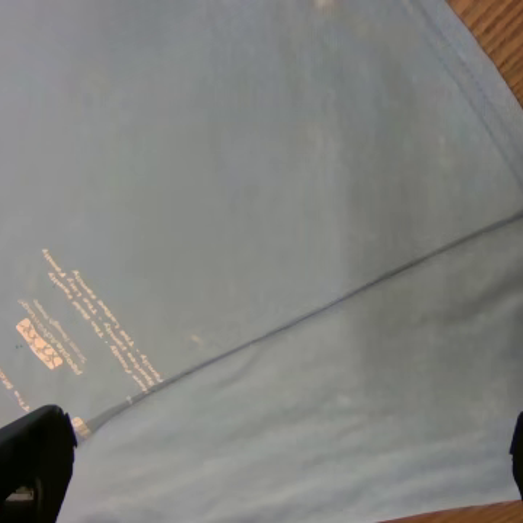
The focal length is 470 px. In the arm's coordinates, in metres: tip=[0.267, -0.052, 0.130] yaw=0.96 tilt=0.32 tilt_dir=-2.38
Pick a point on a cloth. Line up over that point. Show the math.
Cloth: at (211, 225)
Going straight down, the gripper lands at: (387, 232)
Gap right in the picture ≈ -0.092 m
Gap up in the picture ≈ -0.006 m
Picture right, in the arm's axes = (cos(yaw), sin(yaw)) = (cos(0.96), sin(0.96)) = (0.574, 0.819)
Picture up, in the arm's axes = (-sin(yaw), cos(yaw)) = (-0.819, 0.574)
Move = gap right * picture right + gap up * picture up = -0.092 * (0.574, 0.819) + (-0.006) * (-0.819, 0.574) = (-0.048, -0.079) m
Goal = tip + move = (0.267, -0.052) + (-0.048, -0.079) = (0.219, -0.131) m
Length of the move = sqrt((-0.048)^2 + (-0.079)^2) = 0.092 m
Already lined up (within 0.02 m)? 0.092 >= 0.02, so no
